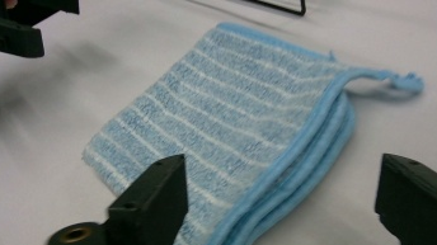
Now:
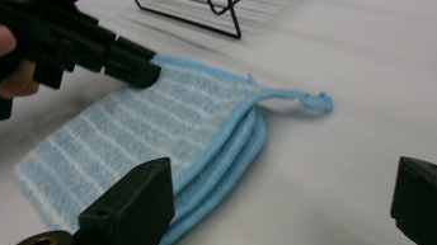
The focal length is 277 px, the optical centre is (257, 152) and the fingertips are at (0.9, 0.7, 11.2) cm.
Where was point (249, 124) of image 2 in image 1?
[343, 104]
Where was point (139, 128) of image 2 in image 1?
[212, 108]
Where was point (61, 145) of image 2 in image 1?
[130, 125]
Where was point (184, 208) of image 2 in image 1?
[283, 193]
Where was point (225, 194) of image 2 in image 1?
[320, 180]
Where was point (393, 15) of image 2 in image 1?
out of view
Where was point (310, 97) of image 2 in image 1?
[399, 77]
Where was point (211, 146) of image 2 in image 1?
[308, 127]
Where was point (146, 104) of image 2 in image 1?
[215, 83]
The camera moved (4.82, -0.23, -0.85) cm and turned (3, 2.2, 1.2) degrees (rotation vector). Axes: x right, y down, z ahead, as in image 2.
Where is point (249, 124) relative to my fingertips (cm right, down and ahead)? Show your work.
In image 1: (343, 104)
Lens distortion: small
Corrected for the turn = (343, 104) rotated by (-3, -2.2, -1.2) degrees = (330, 118)
Disparity in x = 330 - 249 = 81 px
Pixels from centre = 330 - 257 = 73 px
Depth = (focal length * move right - pixels from centre * move ahead) / disparity = (277 * 4.82 - 73 * (-0.85)) / 81 = (1335.14 - (-62.05)) / 81 = 1397.19 / 81 = 17.2 cm
Right of the camera = (x - centre x) * depth / focal length = (249 - 257) * 17.2 / 277 = -0.5 cm
Down from the camera = (y - centre y) * depth / focal length = (124 - 152) * 17.2 / 277 = -1.7 cm
From the fingertips = (right, down, depth) - fingertips = (-0.5, -1.7, 17.2) - (0.9, 0.7, 11.2) = (-1.4, -2.4, 6.0) cm
Would the fingertips close on that exact spot? no
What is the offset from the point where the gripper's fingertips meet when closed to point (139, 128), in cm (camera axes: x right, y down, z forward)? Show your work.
In image 1: (212, 108)
Lens distortion: small
Corrected for the turn = (212, 108) rotated by (-3, -2.2, -1.2) degrees = (201, 124)
Disparity in x = 201 - 139 = 62 px
Pixels from centre = 201 - 257 = -56 px
Depth = (focal length * move right - pixels from centre * move ahead) / disparity = (277 * 4.82 - (-56) * (-0.85)) / 62 = (1335.14 - 47.6) / 62 = 1287.54 / 62 = 20.8 cm
Right of the camera = (x - centre x) * depth / focal length = (139 - 257) * 20.8 / 277 = -8.9 cm
Down from the camera = (y - centre y) * depth / focal length = (128 - 152) * 20.8 / 277 = -1.8 cm
From the fingertips = (right, down, depth) - fingertips = (-8.9, -1.8, 20.8) - (0.9, 0.7, 11.2) = (-9.8, -2.5, 9.6) cm
Would the fingertips close on that exact spot? no
